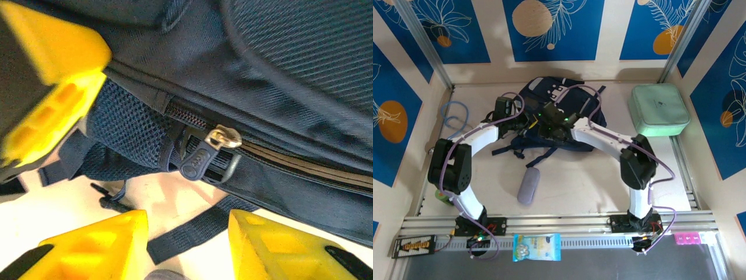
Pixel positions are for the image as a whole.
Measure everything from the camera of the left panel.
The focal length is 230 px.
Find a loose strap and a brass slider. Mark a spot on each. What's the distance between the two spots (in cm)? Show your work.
Loose strap: pixel (192, 233), depth ~ 22.3 cm
Brass slider: pixel (224, 139), depth ~ 10.8 cm
Gap in the image plane ~ 9.2 cm
Depth gap = 22.3 - 10.8 = 11.5 cm
Straight-line distance = sqrt(gap in the image plane**2 + depth gap**2) = sqrt(9.2**2 + 11.5**2) = 14.7 cm
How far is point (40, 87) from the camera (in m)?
0.079
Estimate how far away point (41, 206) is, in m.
0.305
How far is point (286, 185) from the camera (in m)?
0.120
